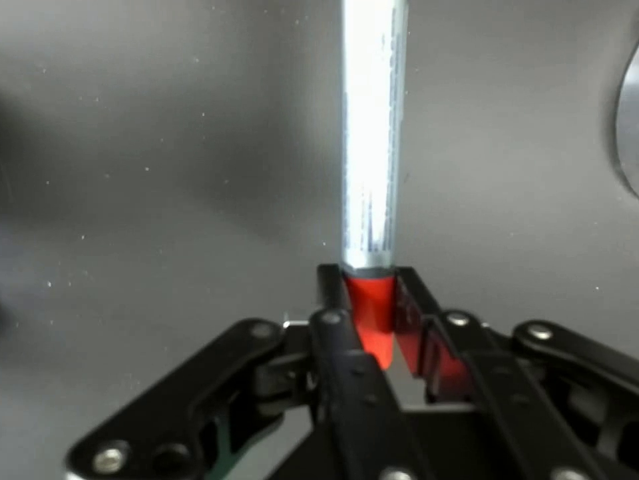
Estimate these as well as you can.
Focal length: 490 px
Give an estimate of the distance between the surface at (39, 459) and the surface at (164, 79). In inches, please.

roughly 9.8 inches

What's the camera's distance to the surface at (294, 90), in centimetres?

roughly 23.0 centimetres

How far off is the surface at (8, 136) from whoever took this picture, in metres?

roughly 0.220 metres

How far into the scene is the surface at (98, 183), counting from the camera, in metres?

roughly 0.234 metres

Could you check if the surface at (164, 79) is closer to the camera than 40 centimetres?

yes

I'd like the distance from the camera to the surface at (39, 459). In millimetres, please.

roughly 295 millimetres

